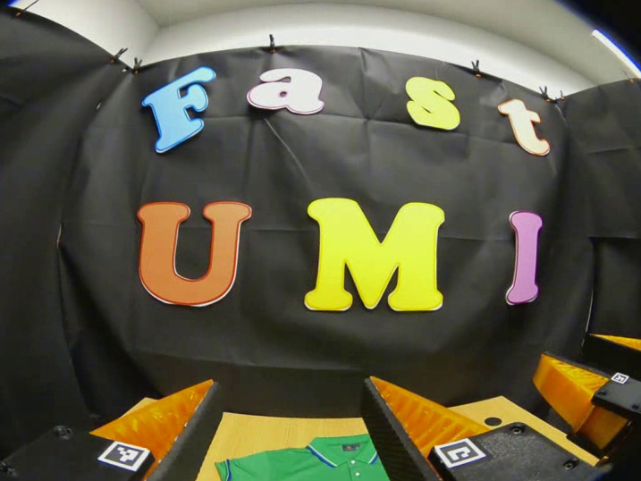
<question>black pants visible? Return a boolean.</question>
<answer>false</answer>
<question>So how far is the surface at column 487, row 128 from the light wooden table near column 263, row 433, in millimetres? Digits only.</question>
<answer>1201</answer>
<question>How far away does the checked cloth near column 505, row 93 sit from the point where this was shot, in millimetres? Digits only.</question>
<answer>not in this picture</answer>
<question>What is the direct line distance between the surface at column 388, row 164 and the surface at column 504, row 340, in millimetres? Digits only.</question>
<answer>648</answer>
